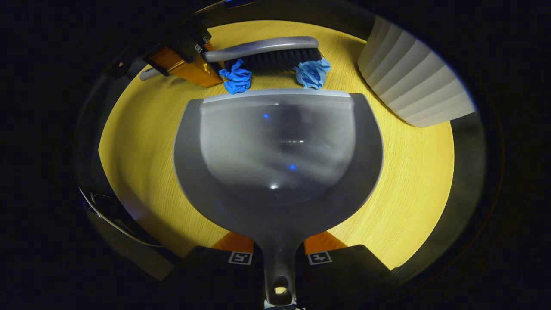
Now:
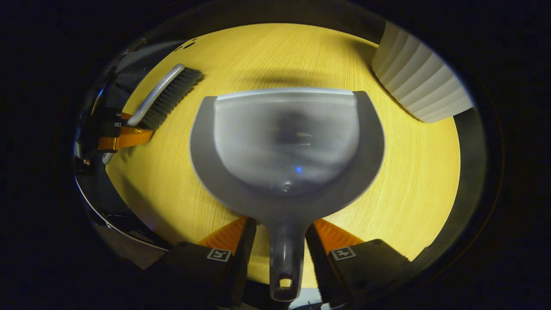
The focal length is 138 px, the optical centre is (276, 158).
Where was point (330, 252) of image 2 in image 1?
on the gripper
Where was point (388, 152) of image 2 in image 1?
hidden
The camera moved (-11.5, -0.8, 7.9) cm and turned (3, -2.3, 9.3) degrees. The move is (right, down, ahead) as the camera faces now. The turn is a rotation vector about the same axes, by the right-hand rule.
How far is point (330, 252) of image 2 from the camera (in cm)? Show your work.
Match in image 1: it moves with the camera, so can't triangulate
Depth by eye ~ 6.5 cm
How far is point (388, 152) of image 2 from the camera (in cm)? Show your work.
Match in image 1: hidden, so can't triangulate
Depth by eye ~ 13.9 cm
